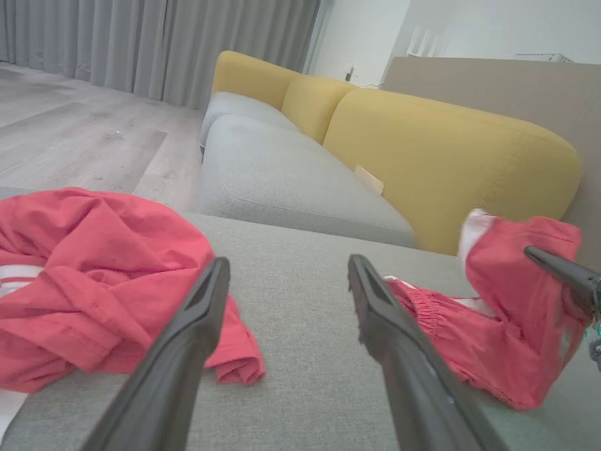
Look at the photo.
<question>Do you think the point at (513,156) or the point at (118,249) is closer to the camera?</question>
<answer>the point at (118,249)</answer>
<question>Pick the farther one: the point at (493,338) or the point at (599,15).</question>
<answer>the point at (599,15)</answer>
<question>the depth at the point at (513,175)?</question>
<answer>726 millimetres</answer>
